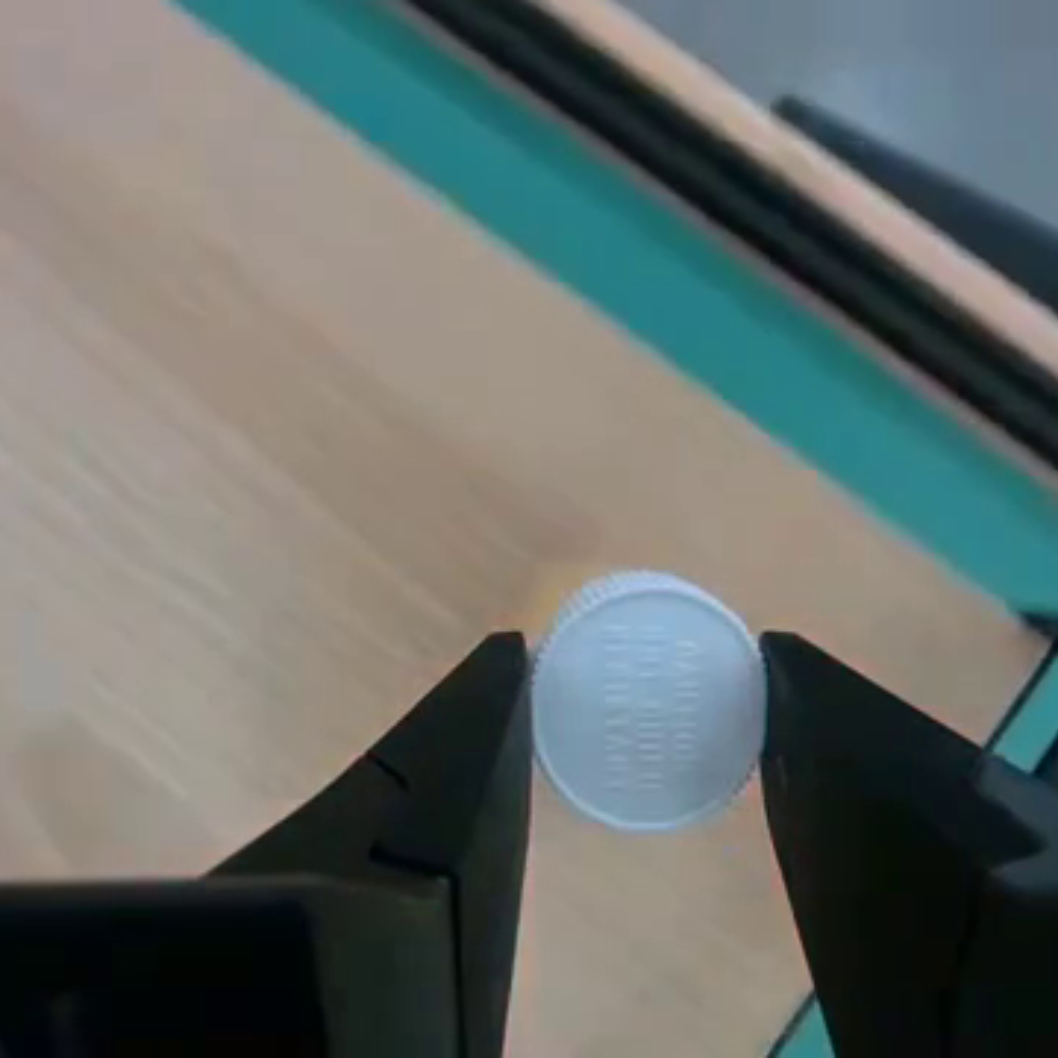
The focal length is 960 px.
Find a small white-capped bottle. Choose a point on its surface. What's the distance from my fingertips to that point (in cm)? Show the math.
Where the fingertips would meet: pixel (670, 685), depth ~ 10.9 cm
Small white-capped bottle: pixel (645, 700), depth ~ 10.0 cm
Forward = object depth - fingertip depth = 10.0 - 10.9 = -0.9 cm
Right of the fingertips ~ -0.3 cm
Down from the fingertips ~ 0.0 cm
Distance = sqrt(forward**2 + right**2 + down**2) = sqrt((-0.9)**2 + (-0.3)**2 + 0.0**2) = 0.9 cm
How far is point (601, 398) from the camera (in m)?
0.17
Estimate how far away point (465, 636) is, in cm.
17.3
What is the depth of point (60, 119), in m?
0.18
